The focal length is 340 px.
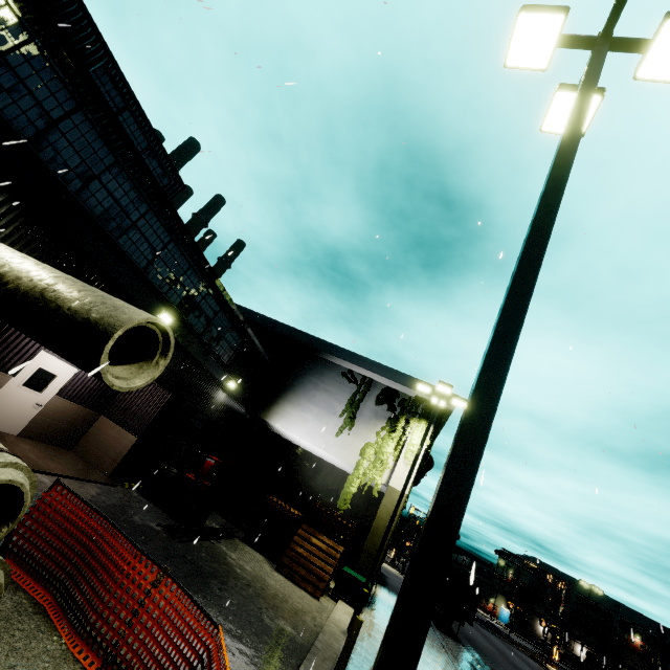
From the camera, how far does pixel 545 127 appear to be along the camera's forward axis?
577cm

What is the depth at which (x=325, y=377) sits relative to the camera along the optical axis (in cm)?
2053

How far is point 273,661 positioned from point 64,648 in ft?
13.6

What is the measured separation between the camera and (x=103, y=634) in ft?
13.7

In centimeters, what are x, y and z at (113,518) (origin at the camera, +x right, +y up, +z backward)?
(-585, -485, -885)

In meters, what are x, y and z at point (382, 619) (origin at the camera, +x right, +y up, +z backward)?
(2.04, -12.16, -14.33)

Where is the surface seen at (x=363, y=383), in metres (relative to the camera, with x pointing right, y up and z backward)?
(1.72, -2.90, -19.98)

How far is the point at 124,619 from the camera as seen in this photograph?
13.9ft

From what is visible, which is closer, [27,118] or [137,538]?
[27,118]

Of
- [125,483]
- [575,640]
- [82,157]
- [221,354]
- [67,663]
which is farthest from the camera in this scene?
[575,640]

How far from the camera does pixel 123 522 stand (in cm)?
894

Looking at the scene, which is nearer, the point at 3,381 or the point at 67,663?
the point at 67,663

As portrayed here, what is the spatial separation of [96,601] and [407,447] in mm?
14837

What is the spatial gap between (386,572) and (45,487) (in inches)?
1427

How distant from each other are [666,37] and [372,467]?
56.5 feet

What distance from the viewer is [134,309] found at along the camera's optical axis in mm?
4559

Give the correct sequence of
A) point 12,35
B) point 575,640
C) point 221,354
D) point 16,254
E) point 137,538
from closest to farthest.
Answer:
1. point 16,254
2. point 12,35
3. point 137,538
4. point 221,354
5. point 575,640

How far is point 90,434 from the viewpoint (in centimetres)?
1255

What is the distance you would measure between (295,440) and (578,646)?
89441 millimetres

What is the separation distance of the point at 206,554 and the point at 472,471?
1115cm

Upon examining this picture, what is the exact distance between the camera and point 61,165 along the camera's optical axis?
748 centimetres

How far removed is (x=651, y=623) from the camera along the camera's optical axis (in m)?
68.0

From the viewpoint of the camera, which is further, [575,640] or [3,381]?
[575,640]
